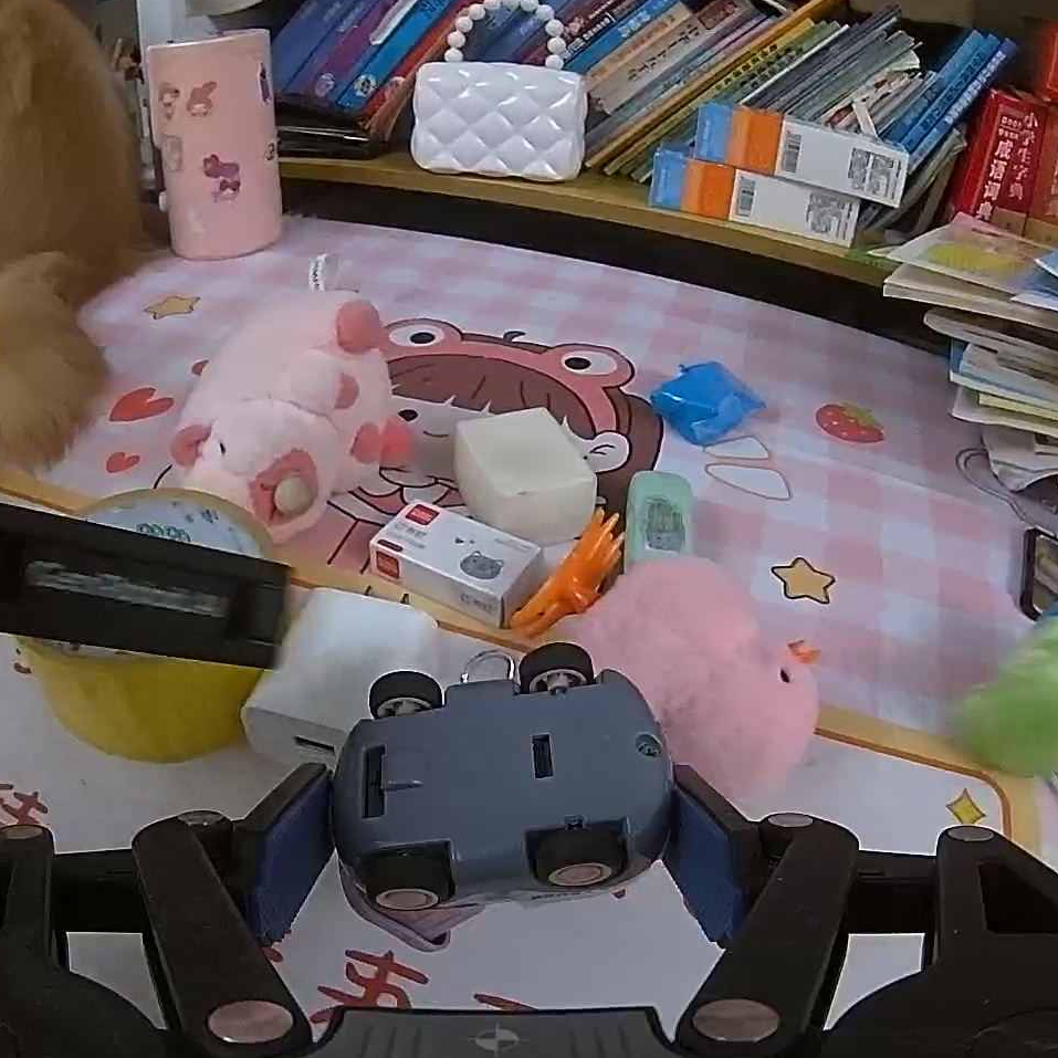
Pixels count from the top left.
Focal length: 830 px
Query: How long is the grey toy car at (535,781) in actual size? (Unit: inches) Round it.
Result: 2 in end to end.
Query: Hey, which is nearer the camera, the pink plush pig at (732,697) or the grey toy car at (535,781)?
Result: The grey toy car is the nearer one.
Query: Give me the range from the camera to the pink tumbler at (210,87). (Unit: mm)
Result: Close to 452 mm.
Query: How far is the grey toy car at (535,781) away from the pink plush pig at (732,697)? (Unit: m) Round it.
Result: The distance is about 0.11 m.
